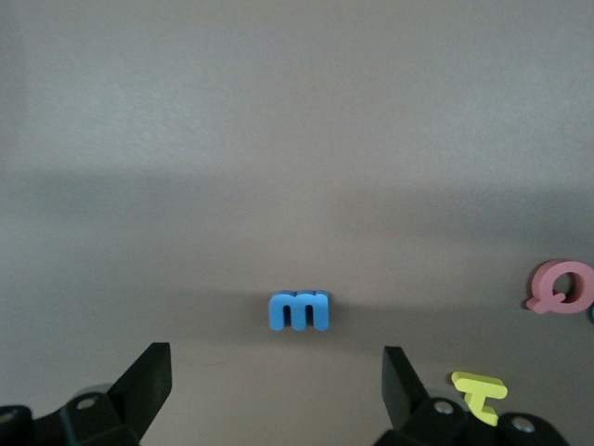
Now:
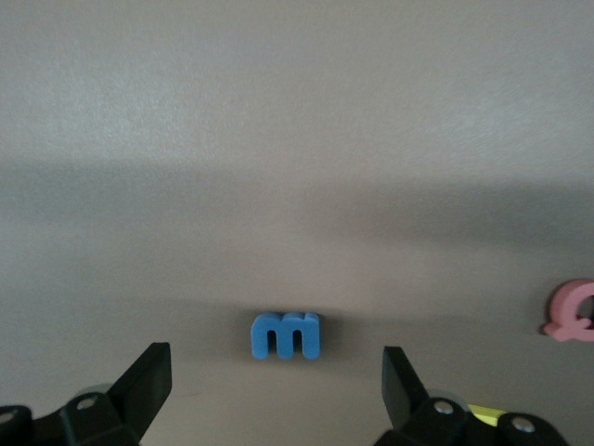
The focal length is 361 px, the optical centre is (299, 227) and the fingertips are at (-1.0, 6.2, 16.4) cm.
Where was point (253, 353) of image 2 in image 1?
[271, 326]
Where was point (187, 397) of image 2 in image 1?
[212, 366]
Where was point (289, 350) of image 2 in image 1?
[302, 323]
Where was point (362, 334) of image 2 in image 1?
[367, 309]
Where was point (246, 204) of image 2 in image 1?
[264, 197]
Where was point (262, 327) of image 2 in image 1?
[278, 302]
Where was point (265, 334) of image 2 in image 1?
[281, 309]
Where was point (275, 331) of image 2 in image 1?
[289, 306]
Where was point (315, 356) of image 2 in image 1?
[324, 327]
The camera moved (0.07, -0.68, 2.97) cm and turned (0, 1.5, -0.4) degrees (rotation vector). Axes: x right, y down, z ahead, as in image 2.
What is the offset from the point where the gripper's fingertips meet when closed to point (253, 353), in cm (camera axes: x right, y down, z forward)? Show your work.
Match in image 1: (271, 326)
Lens distortion: small
Corrected for the turn = (271, 326) rotated by (0, -1.5, 0.4) degrees = (261, 326)
Disparity in y = 326 - 353 = -27 px
Pixels from centre = 326 - 227 = 99 px
Depth = (focal length * move down - pixels from centre * move ahead) / disparity = (361 * (-0.68) - 99 * 2.97) / (-27) = (-245.48 - 294.03) / (-27) = -539.51 / (-27) = 20.0 cm
Right of the camera = (x - centre x) * depth / focal length = (253 - 299) * 20.0 / 361 = -2.5 cm
Down from the camera = (y - centre y) * depth / focal length = (353 - 227) * 20.0 / 361 = 7.0 cm
Offset = (right, down, depth) - fingertips = (-2.5, 7.0, 20.0) - (-1.0, 6.2, 16.4) = (-1.5, 0.8, 3.6) cm
Would closing now pinch that exact spot? no
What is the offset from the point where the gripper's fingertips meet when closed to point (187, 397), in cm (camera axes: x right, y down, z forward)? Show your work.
Match in image 1: (212, 366)
Lens distortion: small
Corrected for the turn = (212, 366) rotated by (0, -1.5, 0.4) degrees = (201, 366)
Disparity in y = 366 - 397 = -31 px
Pixels from centre = 366 - 227 = 139 px
Depth = (focal length * move down - pixels from centre * move ahead) / disparity = (361 * (-0.68) - 139 * 2.97) / (-31) = (-245.48 - 412.83) / (-31) = -658.31 / (-31) = 21.2 cm
Right of the camera = (x - centre x) * depth / focal length = (187 - 299) * 21.2 / 361 = -6.6 cm
Down from the camera = (y - centre y) * depth / focal length = (397 - 227) * 21.2 / 361 = 10.0 cm
Offset = (right, down, depth) - fingertips = (-6.6, 10.0, 21.2) - (-1.0, 6.2, 16.4) = (-5.6, 3.8, 4.8) cm
Would closing now pinch that exact spot? no
